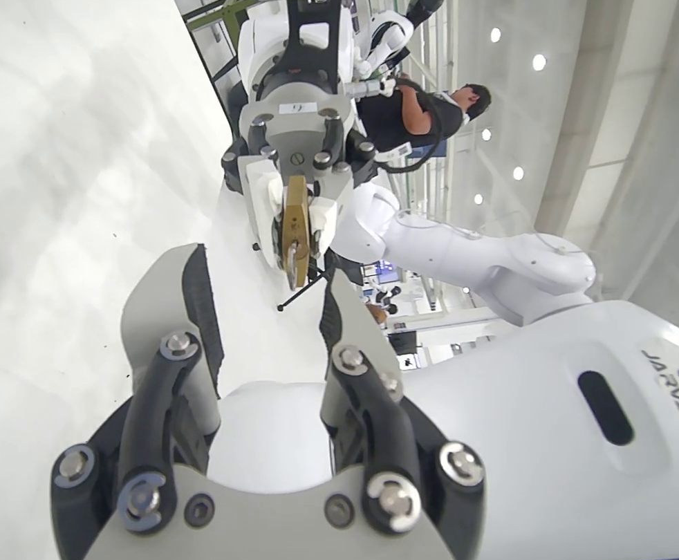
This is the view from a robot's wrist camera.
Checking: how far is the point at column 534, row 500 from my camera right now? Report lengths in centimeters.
Approx. 31.5 cm.
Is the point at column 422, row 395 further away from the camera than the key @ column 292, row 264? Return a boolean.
True
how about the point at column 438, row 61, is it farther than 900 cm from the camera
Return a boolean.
False
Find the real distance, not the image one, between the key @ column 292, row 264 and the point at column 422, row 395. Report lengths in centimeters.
Approx. 32.2 cm.
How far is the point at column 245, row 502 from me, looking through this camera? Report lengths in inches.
Approx. 2.2 in.
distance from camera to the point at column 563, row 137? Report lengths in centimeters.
Approx. 527.2 cm.
